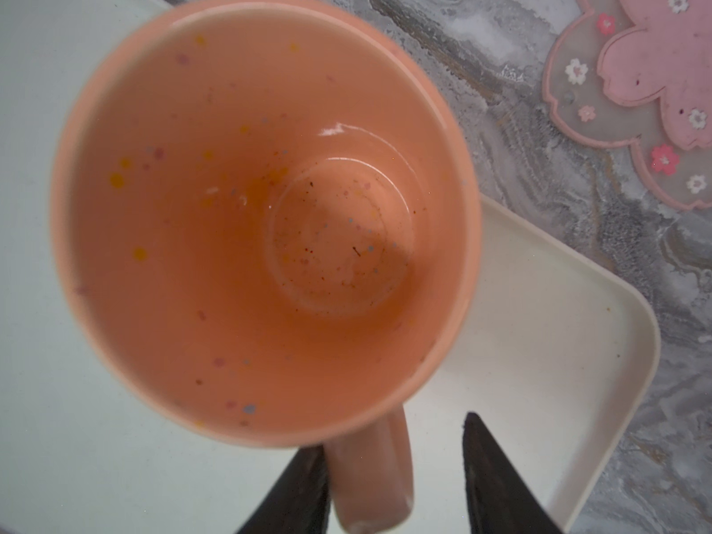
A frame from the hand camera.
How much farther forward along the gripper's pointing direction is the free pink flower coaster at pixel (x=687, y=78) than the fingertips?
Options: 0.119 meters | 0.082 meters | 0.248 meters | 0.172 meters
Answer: 0.119 meters
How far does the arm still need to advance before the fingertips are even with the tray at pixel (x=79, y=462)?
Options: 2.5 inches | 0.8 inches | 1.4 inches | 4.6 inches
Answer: 1.4 inches
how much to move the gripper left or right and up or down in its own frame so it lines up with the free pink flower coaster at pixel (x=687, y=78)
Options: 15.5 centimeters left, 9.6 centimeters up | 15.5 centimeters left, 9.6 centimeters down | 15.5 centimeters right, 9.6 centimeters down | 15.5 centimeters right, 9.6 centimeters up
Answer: 15.5 centimeters right, 9.6 centimeters up
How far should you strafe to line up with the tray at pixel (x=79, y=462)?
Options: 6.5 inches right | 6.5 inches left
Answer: 6.5 inches left
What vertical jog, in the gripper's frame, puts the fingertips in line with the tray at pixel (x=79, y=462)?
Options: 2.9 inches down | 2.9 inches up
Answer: 2.9 inches down
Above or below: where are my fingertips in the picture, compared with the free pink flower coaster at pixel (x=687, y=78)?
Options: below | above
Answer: below
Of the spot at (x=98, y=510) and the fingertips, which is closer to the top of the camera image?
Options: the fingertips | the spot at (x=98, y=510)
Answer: the fingertips
